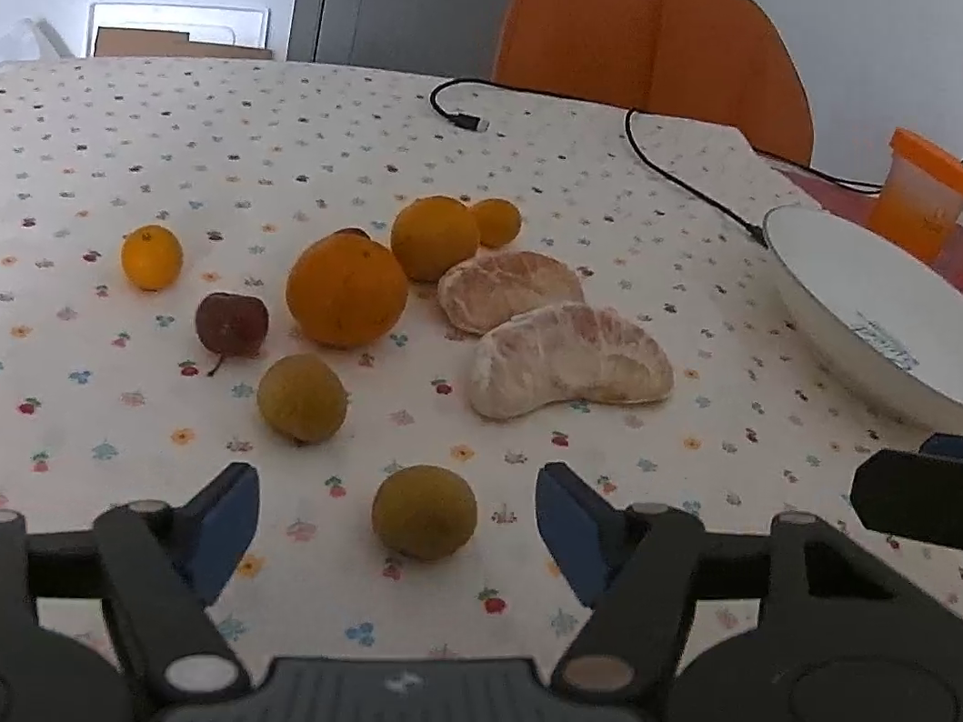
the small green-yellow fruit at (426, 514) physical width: 1.1in
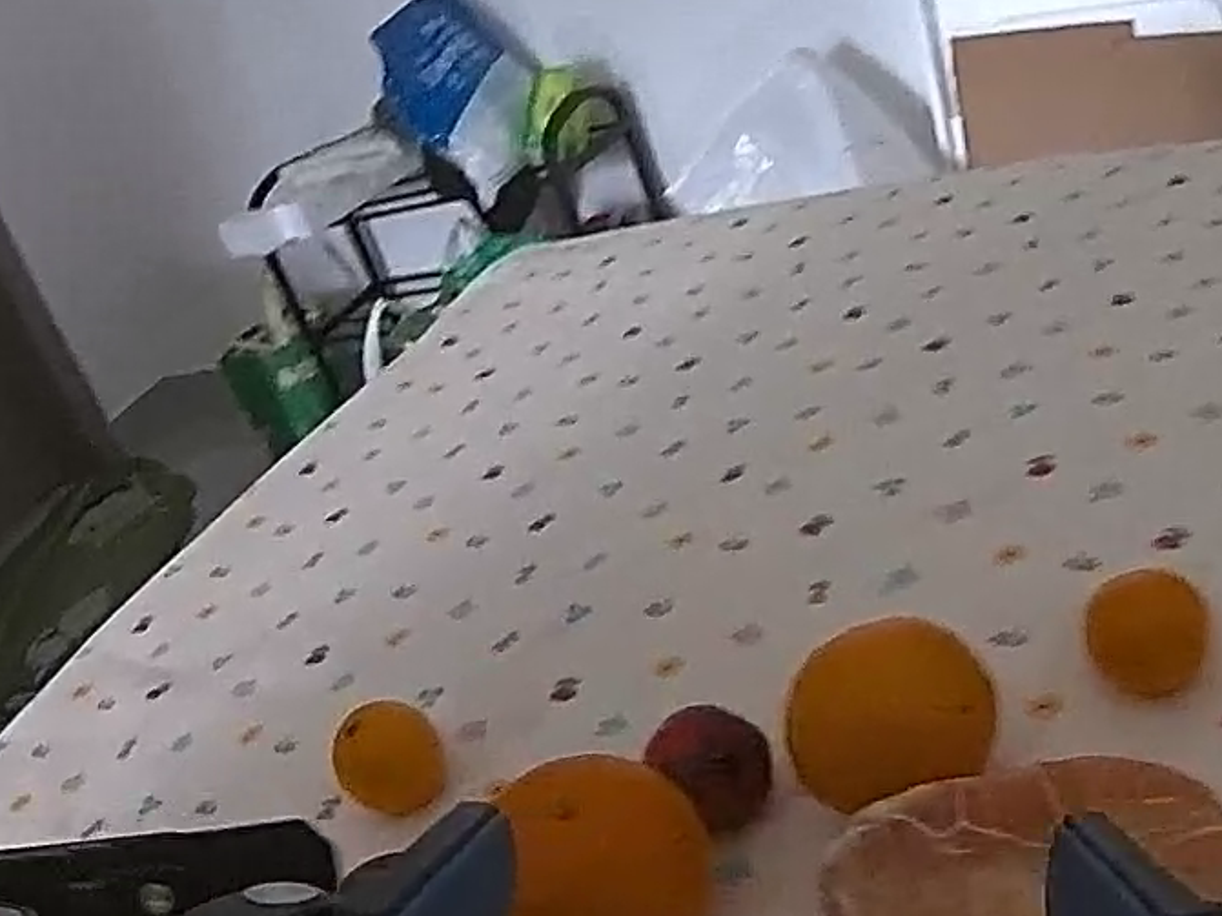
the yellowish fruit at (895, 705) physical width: 1.5in
